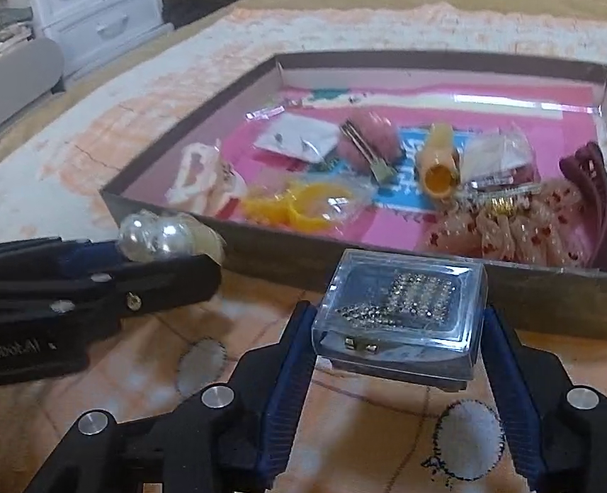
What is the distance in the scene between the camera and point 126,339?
205 millimetres

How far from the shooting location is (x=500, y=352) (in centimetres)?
8.9

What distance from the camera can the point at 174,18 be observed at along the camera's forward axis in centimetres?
156.6

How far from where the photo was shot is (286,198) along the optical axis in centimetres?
24.0

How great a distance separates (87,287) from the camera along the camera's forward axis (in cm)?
12.4

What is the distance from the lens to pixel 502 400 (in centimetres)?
8.3

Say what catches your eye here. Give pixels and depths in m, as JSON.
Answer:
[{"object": "dark red clip", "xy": [596, 198], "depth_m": 0.167}]

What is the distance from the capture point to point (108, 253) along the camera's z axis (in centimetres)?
18.8

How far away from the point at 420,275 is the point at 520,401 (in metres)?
0.049

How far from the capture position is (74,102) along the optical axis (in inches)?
22.49

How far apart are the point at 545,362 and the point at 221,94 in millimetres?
323

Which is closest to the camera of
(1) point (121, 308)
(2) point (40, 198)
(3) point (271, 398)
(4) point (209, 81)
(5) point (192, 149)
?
(3) point (271, 398)

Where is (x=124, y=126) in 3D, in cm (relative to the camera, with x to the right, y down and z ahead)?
(-20.3, -12.4, 44.0)

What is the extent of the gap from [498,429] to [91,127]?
1.662ft

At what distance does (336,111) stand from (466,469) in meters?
0.287

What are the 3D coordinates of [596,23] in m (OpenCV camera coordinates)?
(0.372, -0.294, 0.418)

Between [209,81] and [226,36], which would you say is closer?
[209,81]

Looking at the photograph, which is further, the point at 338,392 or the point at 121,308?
the point at 338,392
